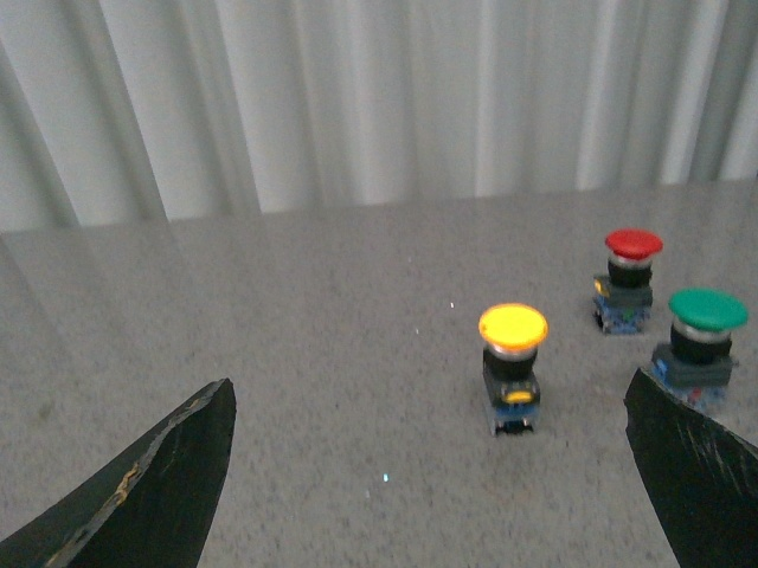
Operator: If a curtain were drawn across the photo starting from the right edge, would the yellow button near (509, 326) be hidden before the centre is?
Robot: Yes.
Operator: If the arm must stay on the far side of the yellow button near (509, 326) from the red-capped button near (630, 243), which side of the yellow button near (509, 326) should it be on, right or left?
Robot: Left.
